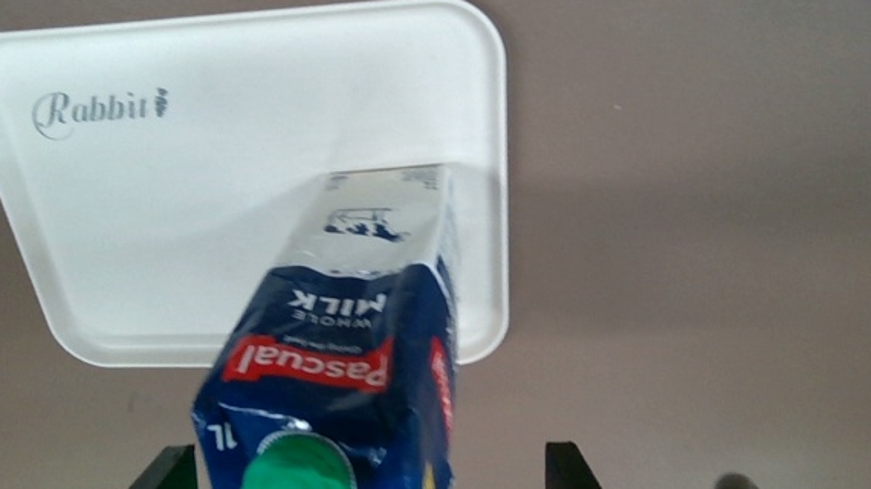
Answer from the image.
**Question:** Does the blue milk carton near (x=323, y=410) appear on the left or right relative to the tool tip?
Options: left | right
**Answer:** left

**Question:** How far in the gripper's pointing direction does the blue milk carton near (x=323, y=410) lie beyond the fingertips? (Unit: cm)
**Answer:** 0.9 cm.

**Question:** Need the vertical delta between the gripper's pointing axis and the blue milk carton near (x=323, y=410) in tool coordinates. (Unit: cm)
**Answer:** 0.8 cm up.

